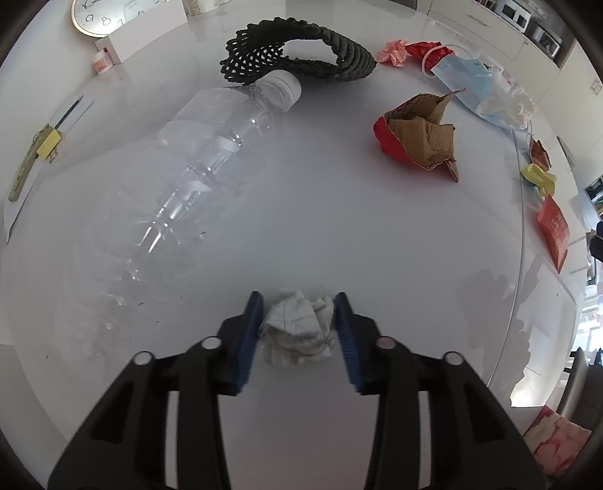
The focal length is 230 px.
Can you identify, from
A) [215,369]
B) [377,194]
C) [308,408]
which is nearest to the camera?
[215,369]

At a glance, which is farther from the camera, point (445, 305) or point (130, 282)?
point (445, 305)

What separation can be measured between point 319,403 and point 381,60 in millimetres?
339

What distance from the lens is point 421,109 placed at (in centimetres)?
13.0

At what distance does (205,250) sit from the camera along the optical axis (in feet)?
0.441

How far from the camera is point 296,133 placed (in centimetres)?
16.2

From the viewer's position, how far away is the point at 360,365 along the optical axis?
7.0 cm

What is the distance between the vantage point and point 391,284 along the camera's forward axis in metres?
0.129

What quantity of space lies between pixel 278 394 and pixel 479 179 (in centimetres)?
22.8

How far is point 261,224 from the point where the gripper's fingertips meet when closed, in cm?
5.3

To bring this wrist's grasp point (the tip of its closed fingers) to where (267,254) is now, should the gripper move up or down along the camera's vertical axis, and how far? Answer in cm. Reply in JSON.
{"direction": "up", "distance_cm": 3.0}

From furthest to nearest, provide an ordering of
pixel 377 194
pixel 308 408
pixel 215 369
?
pixel 377 194 → pixel 308 408 → pixel 215 369

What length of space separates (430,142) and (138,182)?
189 millimetres

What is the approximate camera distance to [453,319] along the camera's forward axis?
121mm

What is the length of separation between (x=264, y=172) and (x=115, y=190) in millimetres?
96

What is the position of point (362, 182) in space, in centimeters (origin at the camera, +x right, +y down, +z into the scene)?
(4.4, -4.3, 14.9)

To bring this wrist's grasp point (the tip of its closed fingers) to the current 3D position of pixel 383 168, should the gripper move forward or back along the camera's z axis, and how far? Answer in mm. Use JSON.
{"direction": "forward", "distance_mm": 22}

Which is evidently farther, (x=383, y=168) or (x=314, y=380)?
(x=383, y=168)

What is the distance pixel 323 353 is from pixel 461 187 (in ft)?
0.536

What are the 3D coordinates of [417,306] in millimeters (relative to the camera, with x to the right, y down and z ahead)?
(73, 37, 124)

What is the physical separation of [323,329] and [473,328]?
0.364 feet

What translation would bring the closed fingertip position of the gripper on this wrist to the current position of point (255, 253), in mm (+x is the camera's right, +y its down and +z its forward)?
(-24, -31, 4)

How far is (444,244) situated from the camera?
136 mm

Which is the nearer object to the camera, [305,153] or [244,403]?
[244,403]

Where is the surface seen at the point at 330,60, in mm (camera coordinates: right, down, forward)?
(38, -214, 202)

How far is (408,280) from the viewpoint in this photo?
0.423 feet

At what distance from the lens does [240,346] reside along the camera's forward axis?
0.256 ft
